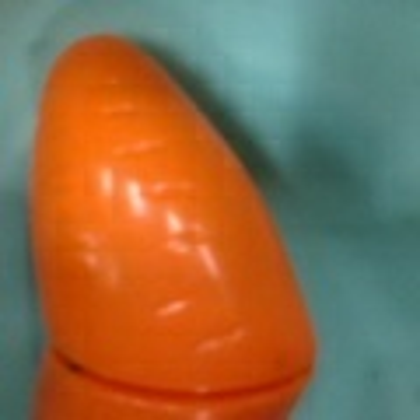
- How wide is the carrot located at (162, 267) from the gripper's point of view, in meters? Number only.
= 0.030
- Checking: how far is the carrot located at (162, 267) from my camera right now, in meters? Number only.
= 0.061
